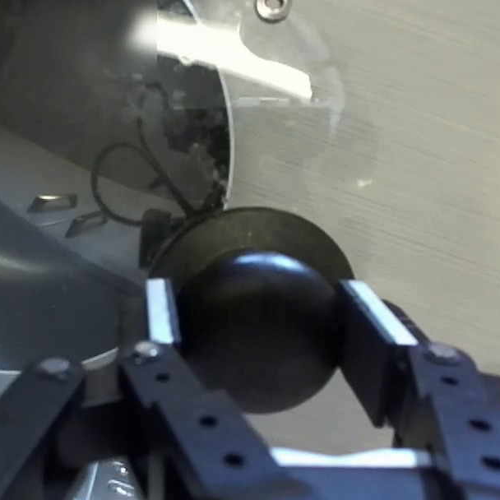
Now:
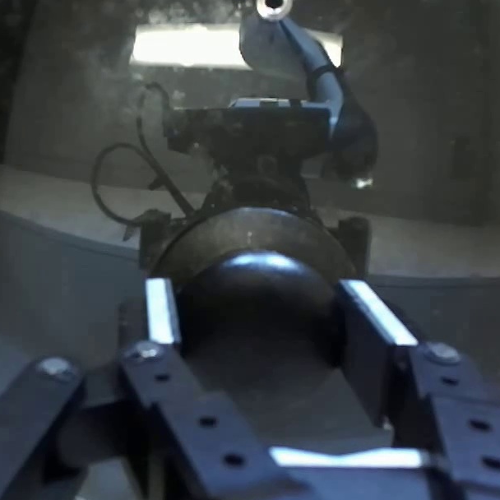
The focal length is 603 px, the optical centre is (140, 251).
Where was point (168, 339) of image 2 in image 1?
moved
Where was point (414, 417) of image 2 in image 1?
on the gripper
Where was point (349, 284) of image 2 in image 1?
moved
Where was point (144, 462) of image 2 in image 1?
on the gripper
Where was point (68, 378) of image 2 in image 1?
on the gripper
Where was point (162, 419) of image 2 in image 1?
on the gripper
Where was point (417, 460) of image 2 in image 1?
on the gripper
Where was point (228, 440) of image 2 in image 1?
on the gripper
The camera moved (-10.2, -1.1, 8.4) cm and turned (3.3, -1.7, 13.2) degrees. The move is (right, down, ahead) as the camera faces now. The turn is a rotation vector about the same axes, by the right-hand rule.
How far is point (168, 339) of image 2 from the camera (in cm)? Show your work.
Same point in image 1: it moved, so can't triangulate
Estimated depth ≈ 13.3 cm
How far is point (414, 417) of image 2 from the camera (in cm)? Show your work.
Same point in image 1: it moves with the camera, so can't triangulate
Estimated depth ≈ 12.1 cm
